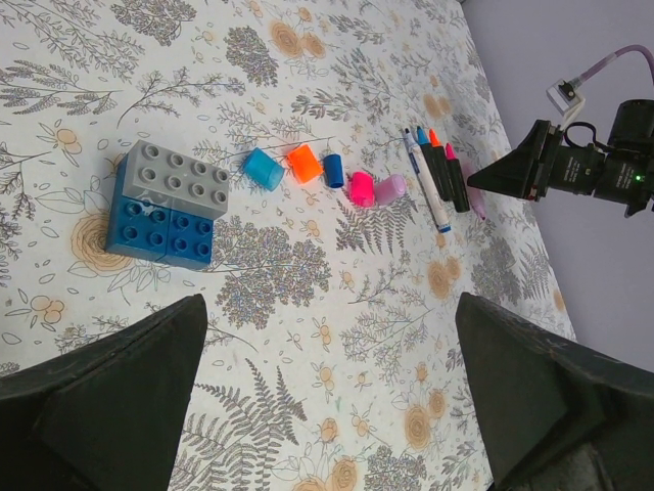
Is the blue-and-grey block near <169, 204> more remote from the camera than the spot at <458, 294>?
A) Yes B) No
B)

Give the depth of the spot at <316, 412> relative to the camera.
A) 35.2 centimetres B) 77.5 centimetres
A)

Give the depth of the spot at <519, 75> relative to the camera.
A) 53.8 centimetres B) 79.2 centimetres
B)

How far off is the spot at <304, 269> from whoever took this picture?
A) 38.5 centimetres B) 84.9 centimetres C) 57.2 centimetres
A)

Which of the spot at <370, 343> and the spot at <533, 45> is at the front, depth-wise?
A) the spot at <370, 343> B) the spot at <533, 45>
A)

